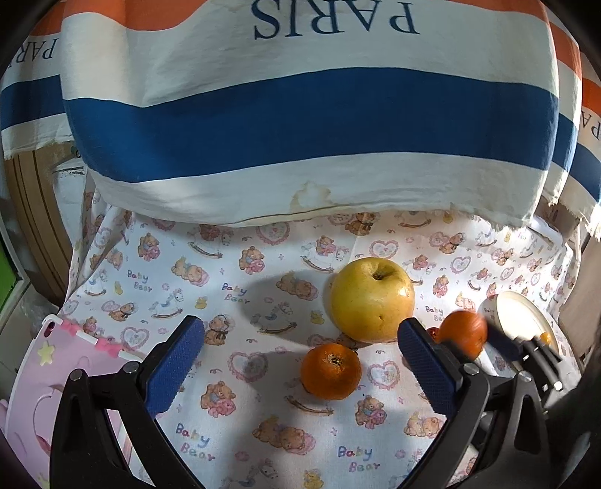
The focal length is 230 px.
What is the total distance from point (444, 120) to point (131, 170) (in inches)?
8.76

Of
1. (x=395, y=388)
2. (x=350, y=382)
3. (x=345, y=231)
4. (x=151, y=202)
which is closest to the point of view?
(x=151, y=202)

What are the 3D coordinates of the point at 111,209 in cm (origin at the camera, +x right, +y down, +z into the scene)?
(-22.6, -5.0, 20.7)

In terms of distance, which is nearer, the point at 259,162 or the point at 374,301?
the point at 259,162

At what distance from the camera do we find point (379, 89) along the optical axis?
12.2 centimetres

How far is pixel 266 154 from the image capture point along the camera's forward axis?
0.148 m

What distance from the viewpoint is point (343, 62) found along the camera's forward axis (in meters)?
0.116

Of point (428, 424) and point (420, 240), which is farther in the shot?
point (420, 240)

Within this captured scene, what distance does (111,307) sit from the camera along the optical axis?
213mm

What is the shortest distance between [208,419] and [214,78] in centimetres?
25.5

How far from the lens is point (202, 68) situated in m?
0.109

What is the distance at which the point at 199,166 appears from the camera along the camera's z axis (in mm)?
143

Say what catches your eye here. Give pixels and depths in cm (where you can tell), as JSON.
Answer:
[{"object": "pink tray", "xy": [45, 376]}, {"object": "big yellow apple", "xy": [372, 299], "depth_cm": 18.6}]

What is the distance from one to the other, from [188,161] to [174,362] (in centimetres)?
12.7

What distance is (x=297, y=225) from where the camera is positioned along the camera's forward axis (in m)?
0.247

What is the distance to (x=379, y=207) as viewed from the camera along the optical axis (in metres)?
0.163

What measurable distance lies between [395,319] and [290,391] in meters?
0.112

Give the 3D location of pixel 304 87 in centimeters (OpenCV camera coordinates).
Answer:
(0.4, -11.0, 12.7)
